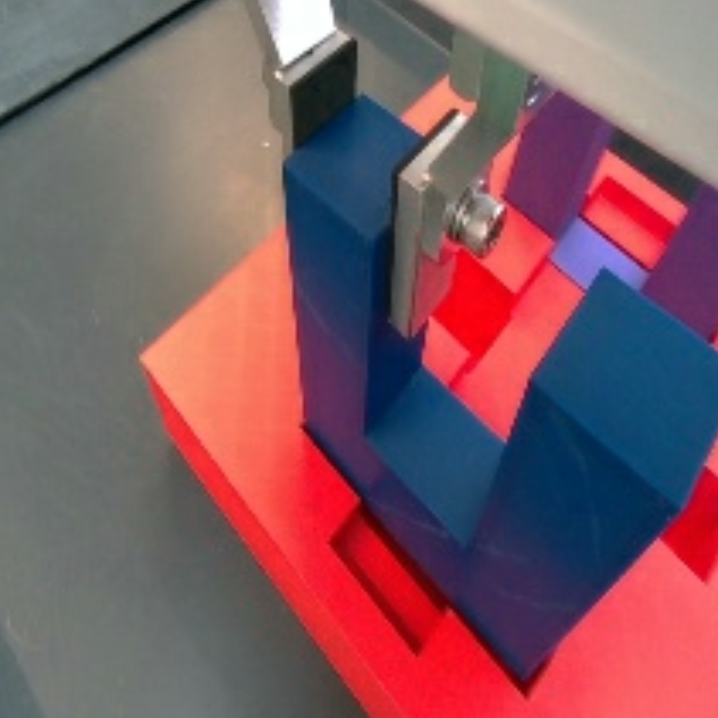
In camera coordinates, point [260, 399] has a depth of 20.7 cm.
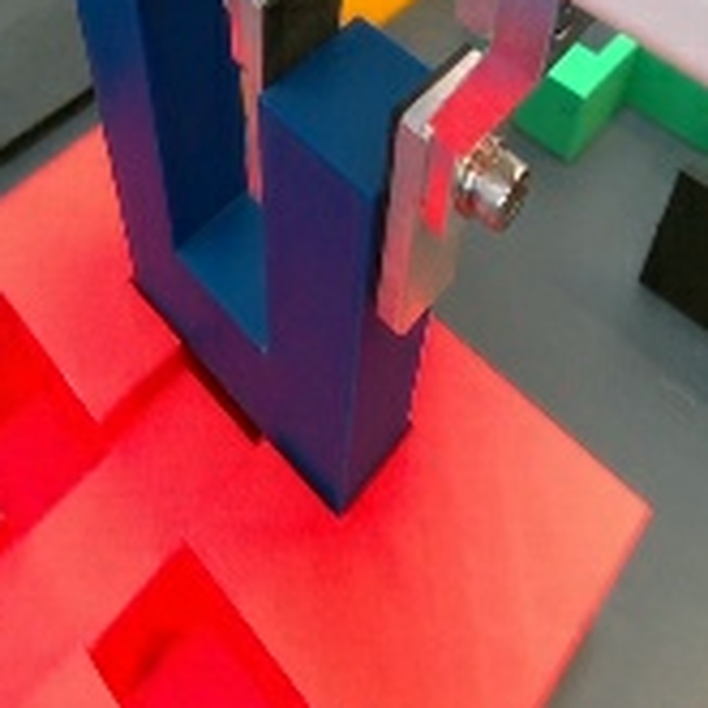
In camera coordinates, point [87, 615] has a depth of 18.6 cm.
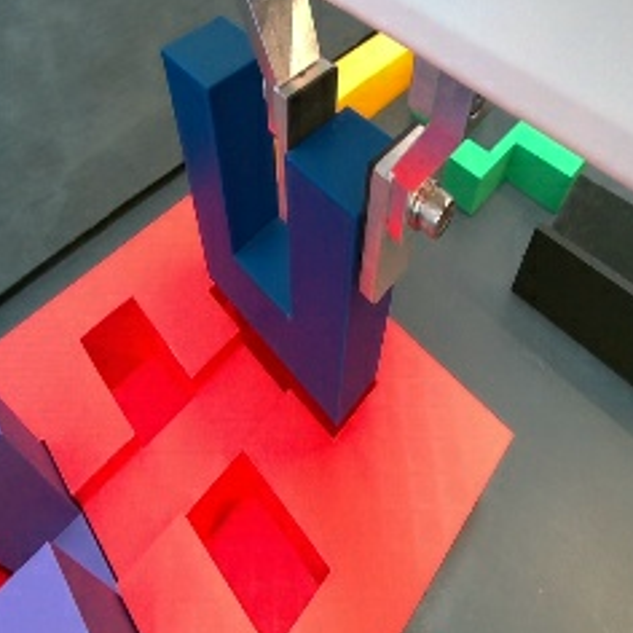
In camera coordinates, point [154, 291] has a depth of 25.2 cm.
